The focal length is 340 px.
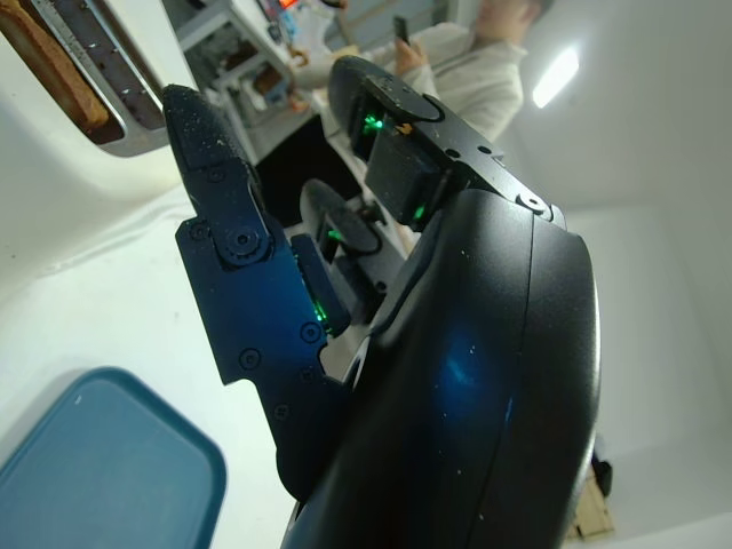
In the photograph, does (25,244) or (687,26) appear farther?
(687,26)

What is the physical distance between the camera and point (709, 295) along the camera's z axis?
2633mm

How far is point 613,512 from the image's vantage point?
2.528 metres

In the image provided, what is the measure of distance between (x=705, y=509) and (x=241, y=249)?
3.955 metres

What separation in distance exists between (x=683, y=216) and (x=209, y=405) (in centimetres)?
360.0

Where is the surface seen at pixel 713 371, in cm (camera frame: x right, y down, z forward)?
(283.9, 81.0, 262.3)

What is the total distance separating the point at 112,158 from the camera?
138 mm

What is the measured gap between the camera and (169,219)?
40.6cm

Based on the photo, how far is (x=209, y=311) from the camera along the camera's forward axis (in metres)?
0.071

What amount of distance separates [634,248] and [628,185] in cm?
54.6

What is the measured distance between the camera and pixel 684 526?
2398 mm

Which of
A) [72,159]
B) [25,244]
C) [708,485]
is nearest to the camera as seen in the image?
[72,159]

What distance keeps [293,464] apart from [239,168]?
65 millimetres

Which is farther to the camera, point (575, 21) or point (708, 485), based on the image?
point (575, 21)

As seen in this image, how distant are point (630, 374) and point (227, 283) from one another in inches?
141.99

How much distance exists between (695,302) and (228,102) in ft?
13.539

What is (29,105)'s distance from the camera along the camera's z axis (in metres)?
0.111

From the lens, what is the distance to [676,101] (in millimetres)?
2403

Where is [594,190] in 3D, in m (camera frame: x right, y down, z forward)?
(2.271, -0.739, 3.230)

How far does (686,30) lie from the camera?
2170 mm

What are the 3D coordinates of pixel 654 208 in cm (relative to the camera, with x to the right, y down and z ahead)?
(250.0, -49.8, 281.8)

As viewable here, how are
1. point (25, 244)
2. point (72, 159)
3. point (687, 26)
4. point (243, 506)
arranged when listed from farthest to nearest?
point (687, 26), point (243, 506), point (25, 244), point (72, 159)
